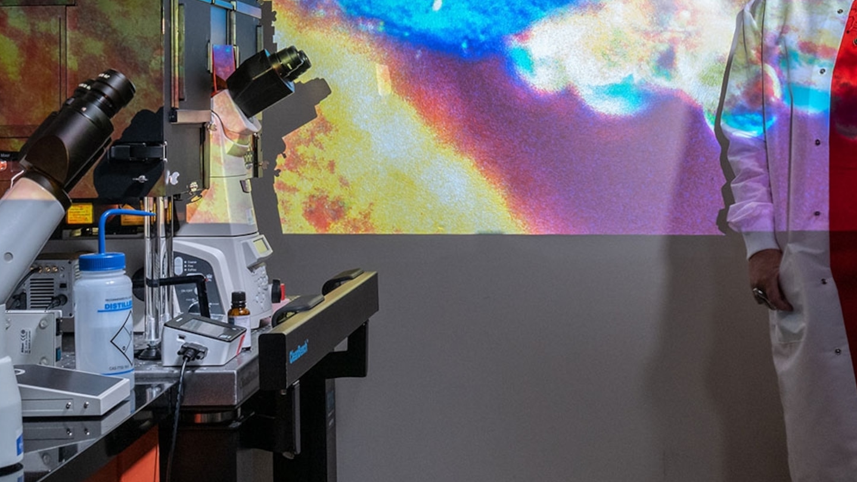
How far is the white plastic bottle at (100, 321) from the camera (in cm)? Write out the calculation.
Endpoints: (102, 252), (105, 375)
Real size ≈ 15.7 cm
Apparent size = √((105 − 102)² + (375 − 252)²) = 123 px
Focal length ≈ 1260 px
Distance = focal length × real size / apparent size = 1260 × 15.7 / 123 = 160.8 cm
